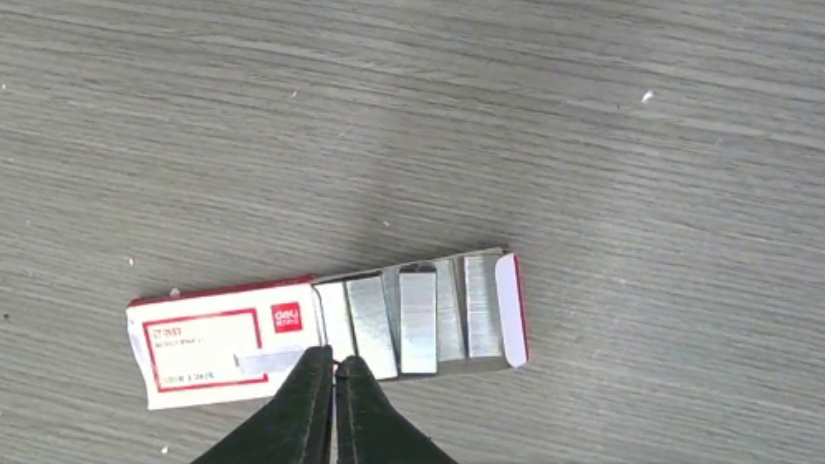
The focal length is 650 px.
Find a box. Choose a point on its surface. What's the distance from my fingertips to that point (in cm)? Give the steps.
Where the fingertips would meet: pixel (331, 367), depth ≈ 14.9 cm
Box: pixel (443, 315), depth ≈ 21.9 cm
Ahead = object depth - fingertip depth = 21.9 - 14.9 = 7.0 cm
Right of the fingertips ≈ 3.6 cm
Down from the fingertips ≈ -0.9 cm
Total distance = √(ahead² + right² + down²) = √(7.0² + 3.6² + (-0.9)²) = 7.9 cm
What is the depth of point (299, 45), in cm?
21.4
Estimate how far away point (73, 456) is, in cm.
25.8
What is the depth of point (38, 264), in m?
0.24
